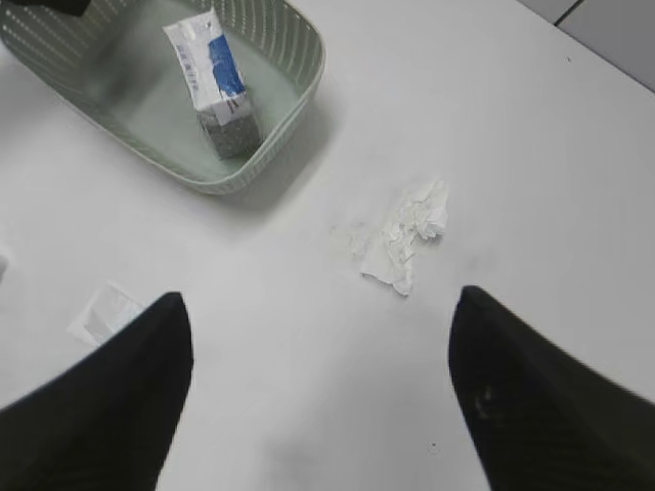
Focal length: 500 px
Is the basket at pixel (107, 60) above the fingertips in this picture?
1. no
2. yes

2

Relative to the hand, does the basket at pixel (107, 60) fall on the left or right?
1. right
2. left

2

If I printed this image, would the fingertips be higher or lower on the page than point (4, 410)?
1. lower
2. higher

2

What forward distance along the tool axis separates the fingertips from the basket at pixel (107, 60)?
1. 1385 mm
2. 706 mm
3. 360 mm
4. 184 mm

3

